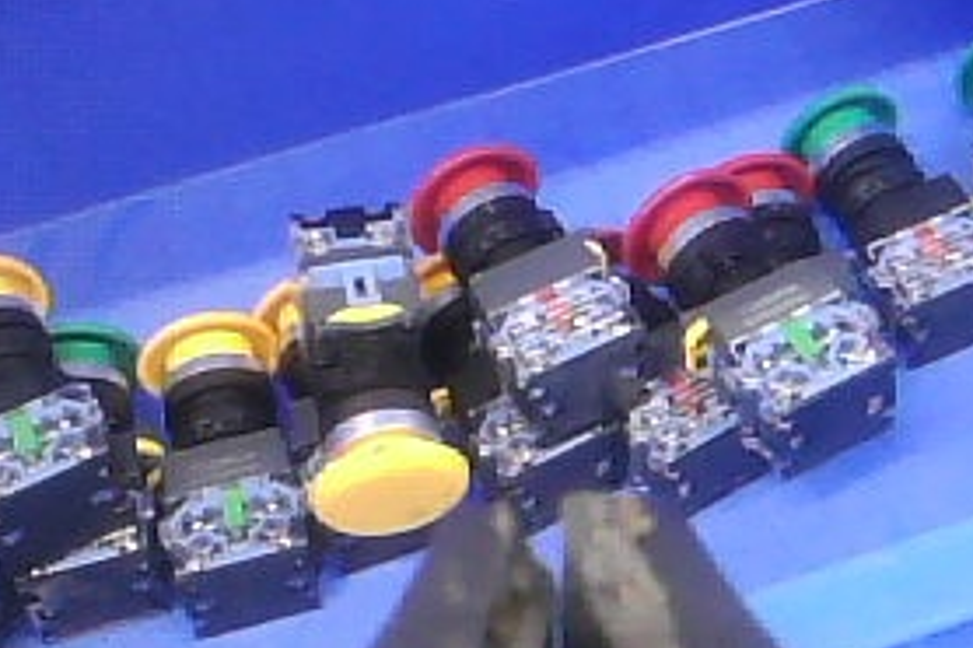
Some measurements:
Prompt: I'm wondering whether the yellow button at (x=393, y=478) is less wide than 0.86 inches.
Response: No

